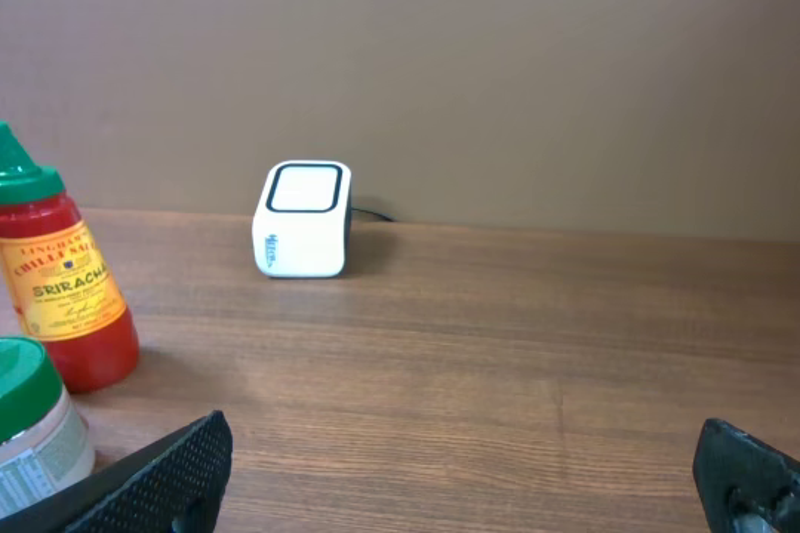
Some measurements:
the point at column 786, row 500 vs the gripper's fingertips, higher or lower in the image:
lower
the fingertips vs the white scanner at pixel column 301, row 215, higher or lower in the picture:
lower
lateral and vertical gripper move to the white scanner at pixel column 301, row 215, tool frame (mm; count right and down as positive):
(-165, 83)
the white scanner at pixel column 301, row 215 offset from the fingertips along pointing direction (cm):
38.4
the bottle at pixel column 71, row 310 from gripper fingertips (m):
0.334
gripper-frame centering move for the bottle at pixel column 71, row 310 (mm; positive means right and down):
(-257, 85)
